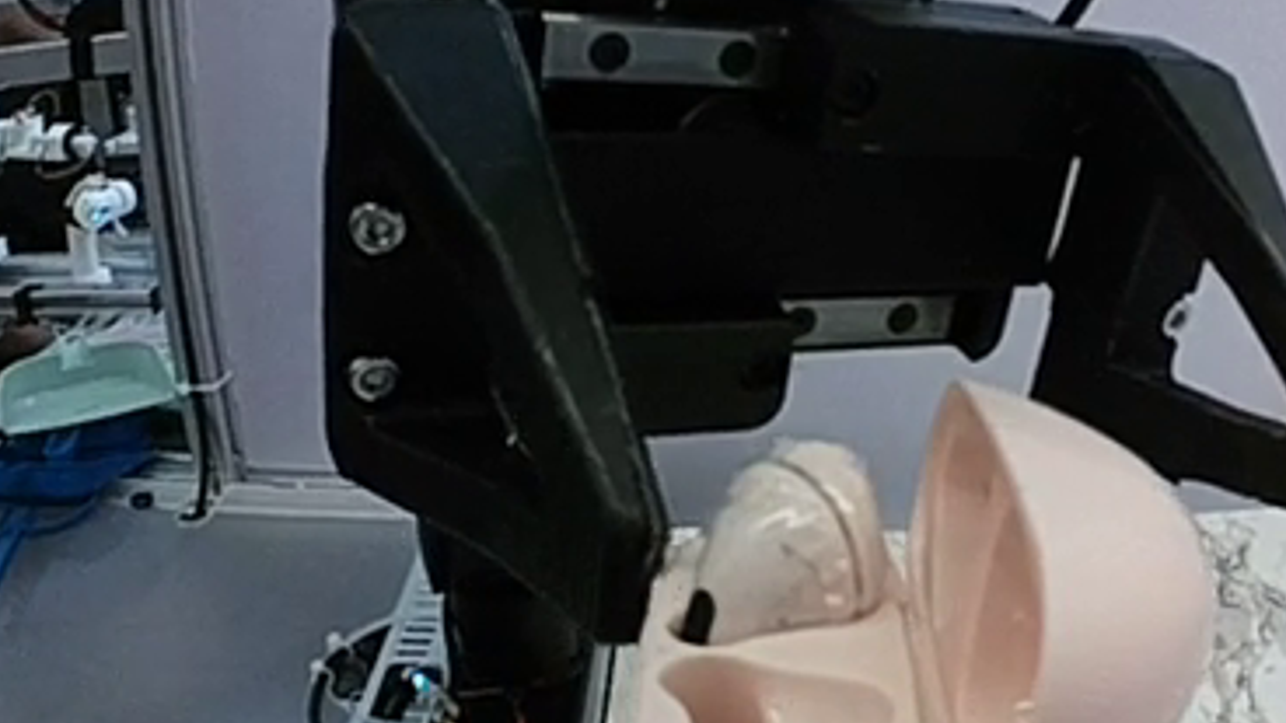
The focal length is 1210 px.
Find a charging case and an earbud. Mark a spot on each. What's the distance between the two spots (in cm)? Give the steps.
Charging case: at (1029, 661), depth ~ 7.0 cm
Earbud: at (798, 546), depth ~ 8.9 cm
Gap across the image ~ 1.4 cm
Depth gap = 8.9 - 7.0 = 1.9 cm
Total distance = sqrt(gap across the image**2 + depth gap**2) = sqrt(1.4**2 + 1.9**2) = 2.4 cm
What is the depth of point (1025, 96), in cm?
18.4
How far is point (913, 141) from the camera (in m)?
0.18
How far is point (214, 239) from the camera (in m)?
0.74
